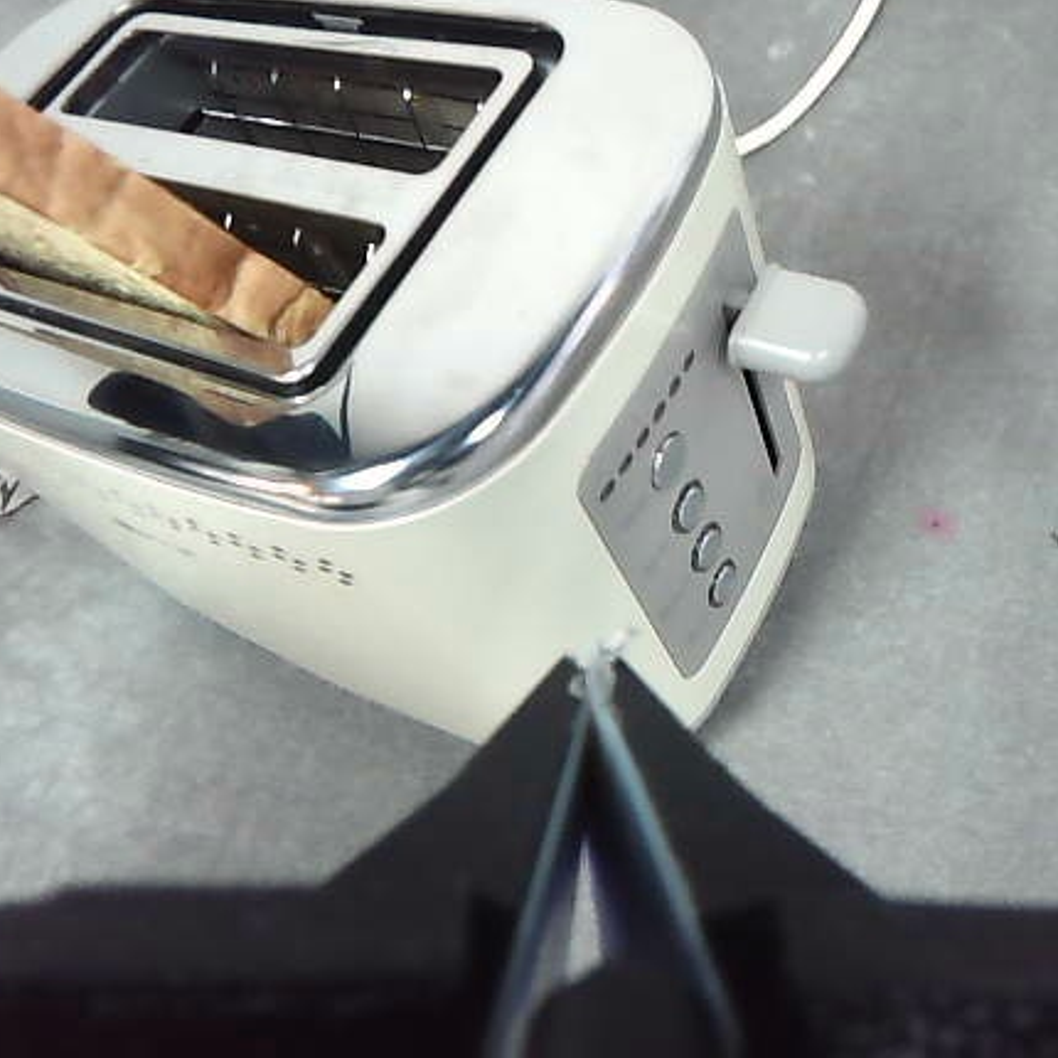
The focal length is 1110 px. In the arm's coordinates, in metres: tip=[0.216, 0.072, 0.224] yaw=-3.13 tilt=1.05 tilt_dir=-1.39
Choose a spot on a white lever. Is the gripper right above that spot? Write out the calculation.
White lever: pixel (800, 326)
Going straight down, the gripper lands at: (827, 1031)
Gap right in the picture ≈ 0.024 m (measured in the arm's xy plane; from this camera angle, the point appears left of the landing spot)
Gap up in the picture ≈ 0.121 m
Picture right, in the arm's axes = (cos(yaw), sin(yaw)) = (cos(-3.13), sin(-3.13)) = (-1.000, -0.012)
Picture up, in the arm's axes = (-sin(yaw), cos(yaw)) = (0.012, -1.000)
Move = gap right × picture right + gap up × picture up = 0.024 × (-1.000, -0.012) + 0.121 × (0.012, -1.000) = (-0.023, -0.121) m
Target = tip + move = (0.216, 0.072) + (-0.023, -0.121) = (0.193, -0.049) m
Distance to move = √((-0.023)² + (-0.121)²) = 0.123 m
Lined up (within 0.02 m)? 0.123 ≥ 0.02, so no
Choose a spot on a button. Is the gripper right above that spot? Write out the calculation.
Button: pixel (692, 503)
Going straight down, the gripper lands at: (827, 1031)
Gap right in the picture ≈ -0.009 m
Gap up in the picture ≈ 0.098 m
Picture right, in the arm's axes = (cos(yaw), sin(yaw)) = (cos(-3.13), sin(-3.13)) = (-1.000, -0.012)
Picture up, in the arm's axes = (-sin(yaw), cos(yaw)) = (0.012, -1.000)
Move = gap right × picture right + gap up × picture up = -0.009 × (-1.000, -0.012) + 0.098 × (0.012, -1.000) = (0.010, -0.098) m
Target = tip + move = (0.216, 0.072) + (0.010, -0.098) = (0.226, -0.026) m
Distance to move = √(0.010² + (-0.098)²) = 0.099 m
Lined up (within 0.02 m)? 0.099 ≥ 0.02, so no
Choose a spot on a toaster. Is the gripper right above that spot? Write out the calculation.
Toaster: pixel (532, 456)
Going straight down, the gripper lands at: (827, 1031)
Gap right in the picture ≈ -0.028 m
Gap up in the picture ≈ 0.072 m
Picture right, in the arm's axes = (cos(yaw), sin(yaw)) = (cos(-3.13), sin(-3.13)) = (-1.000, -0.012)
Picture up, in the arm's axes = (-sin(yaw), cos(yaw)) = (0.012, -1.000)
Move = gap right × picture right + gap up × picture up = -0.028 × (-1.000, -0.012) + 0.072 × (0.012, -1.000) = (0.029, -0.072) m
Target = tip + move = (0.216, 0.072) + (0.029, -0.072) = (0.245, 0.000) m
Distance to move = √(0.029² + (-0.072)²) = 0.078 m
Lined up (within 0.02 m)? 0.078 ≥ 0.02, so no
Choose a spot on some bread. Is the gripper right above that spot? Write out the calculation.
Bread: pixel (13, 178)
Going straight down, the gripper lands at: (827, 1031)
Gap right in the picture ≈ -0.107 m
Gap up in the picture ≈ 0.102 m
Picture right, in the arm's axes = (cos(yaw), sin(yaw)) = (cos(-3.13), sin(-3.13)) = (-1.000, -0.012)
Picture up, in the arm's axes = (-sin(yaw), cos(yaw)) = (0.012, -1.000)
Move = gap right × picture right + gap up × picture up = -0.107 × (-1.000, -0.012) + 0.102 × (0.012, -1.000) = (0.108, -0.101) m
Target = tip + move = (0.216, 0.072) + (0.108, -0.101) = (0.324, -0.029) m
Distance to move = √(0.108² + (-0.101)²) = 0.148 m
Lined up (within 0.02 m)? 0.148 ≥ 0.02, so no
